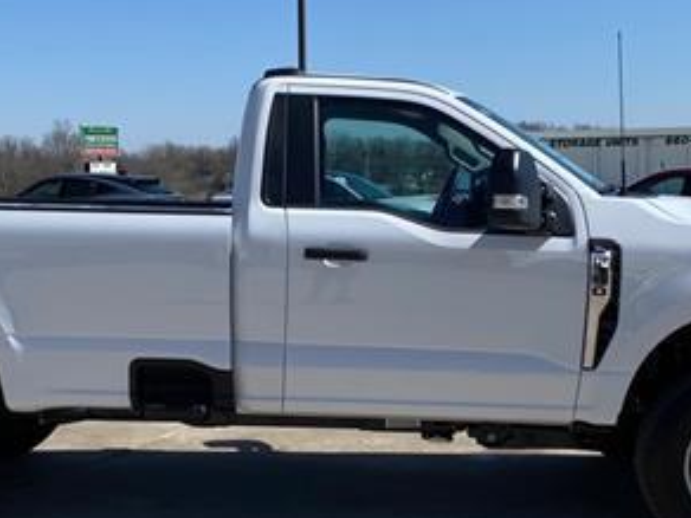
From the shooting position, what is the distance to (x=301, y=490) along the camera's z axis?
640cm

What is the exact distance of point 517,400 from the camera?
209 inches

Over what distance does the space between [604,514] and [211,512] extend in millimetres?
1914

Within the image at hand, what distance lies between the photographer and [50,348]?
5.37m

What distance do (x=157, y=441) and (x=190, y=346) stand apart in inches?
92.5

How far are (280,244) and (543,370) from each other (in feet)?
4.09

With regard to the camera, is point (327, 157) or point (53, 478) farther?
point (53, 478)

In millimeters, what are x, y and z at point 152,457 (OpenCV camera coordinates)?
(-1129, 1163, 7096)

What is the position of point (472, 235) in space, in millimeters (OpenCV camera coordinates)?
(539, -101, 5259)

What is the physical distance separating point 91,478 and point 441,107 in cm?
286

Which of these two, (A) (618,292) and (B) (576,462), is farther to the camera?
(B) (576,462)

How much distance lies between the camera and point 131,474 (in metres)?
6.71

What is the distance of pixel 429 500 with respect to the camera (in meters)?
6.26

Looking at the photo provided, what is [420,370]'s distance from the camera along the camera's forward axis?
5311 mm

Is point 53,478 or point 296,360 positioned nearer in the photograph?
point 296,360

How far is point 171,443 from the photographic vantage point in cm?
746

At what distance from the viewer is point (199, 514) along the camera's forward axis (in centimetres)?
595

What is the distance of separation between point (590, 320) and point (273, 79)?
69.7 inches

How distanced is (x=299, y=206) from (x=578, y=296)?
4.12 feet

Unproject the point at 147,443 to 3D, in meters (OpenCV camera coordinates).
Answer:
(-1.22, 1.14, 7.46)

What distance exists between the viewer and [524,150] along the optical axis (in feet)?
17.2
